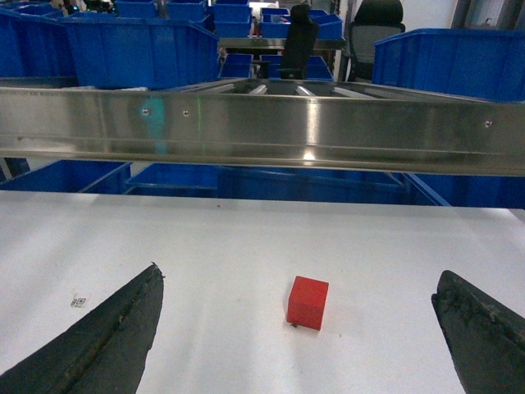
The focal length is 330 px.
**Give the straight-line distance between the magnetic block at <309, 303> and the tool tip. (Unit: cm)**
About 23 cm

